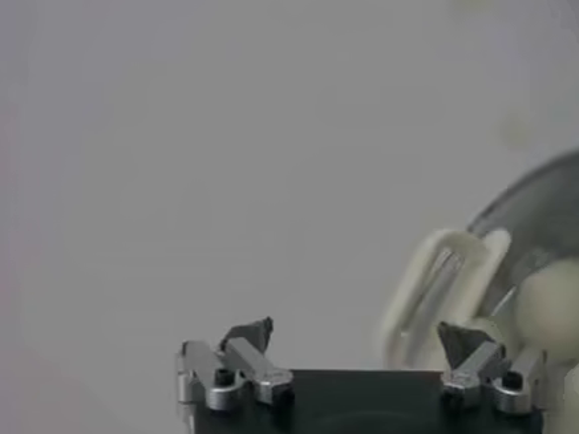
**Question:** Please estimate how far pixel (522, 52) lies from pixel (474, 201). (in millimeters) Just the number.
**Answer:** 265

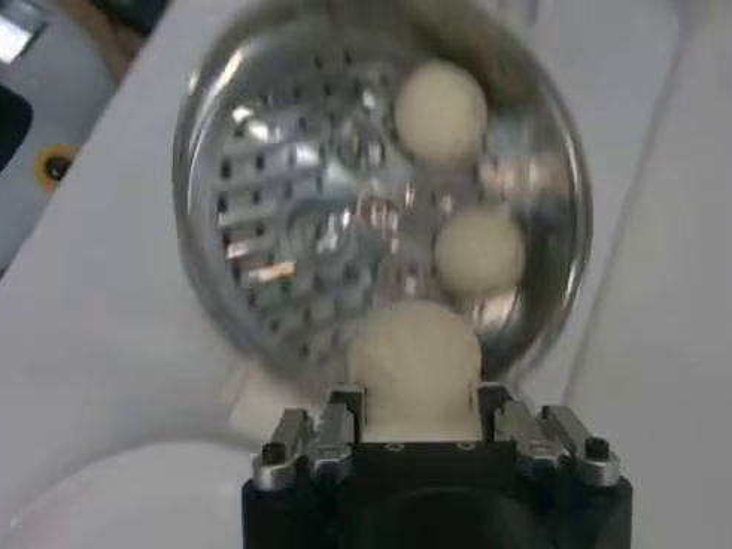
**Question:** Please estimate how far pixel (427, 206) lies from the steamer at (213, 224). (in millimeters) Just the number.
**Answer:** 164

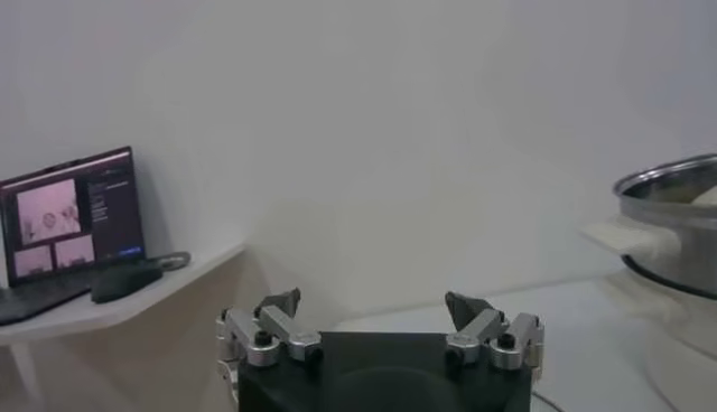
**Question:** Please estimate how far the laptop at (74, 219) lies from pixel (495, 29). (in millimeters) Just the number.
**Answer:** 950

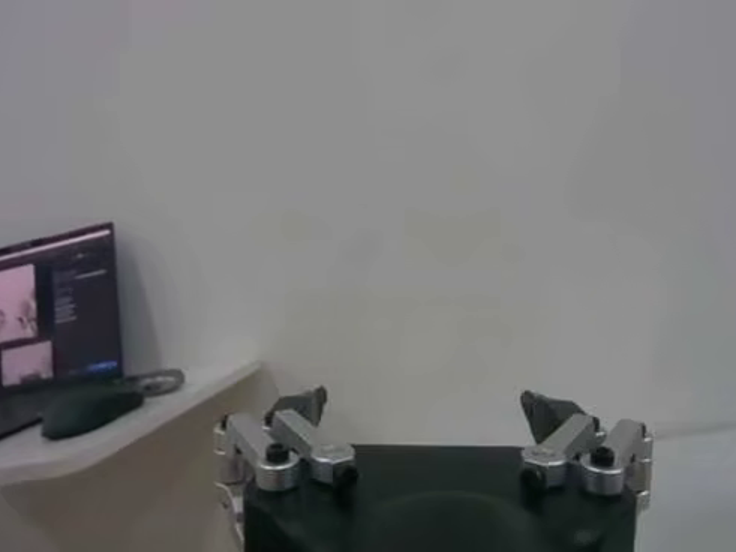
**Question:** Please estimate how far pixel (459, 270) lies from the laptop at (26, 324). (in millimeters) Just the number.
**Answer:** 702

